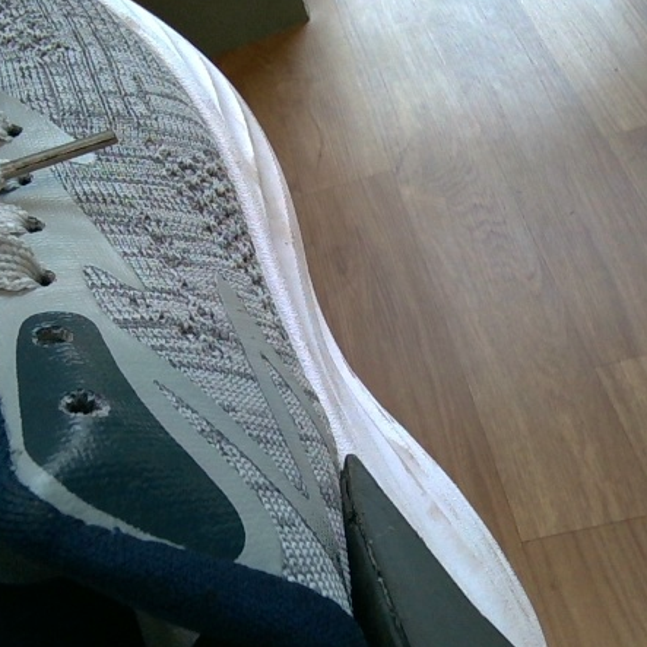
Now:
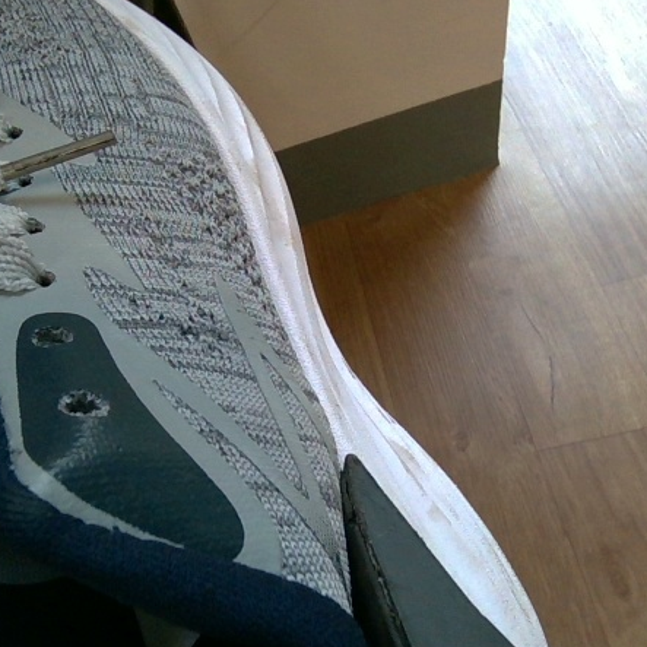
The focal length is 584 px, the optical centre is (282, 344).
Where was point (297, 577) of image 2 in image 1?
on the gripper
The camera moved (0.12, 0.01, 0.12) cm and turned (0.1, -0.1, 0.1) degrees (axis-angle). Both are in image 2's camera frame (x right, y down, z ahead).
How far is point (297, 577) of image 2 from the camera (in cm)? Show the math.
Match in image 1: it moves with the camera, so can't triangulate
Estimated depth ≈ 6.7 cm
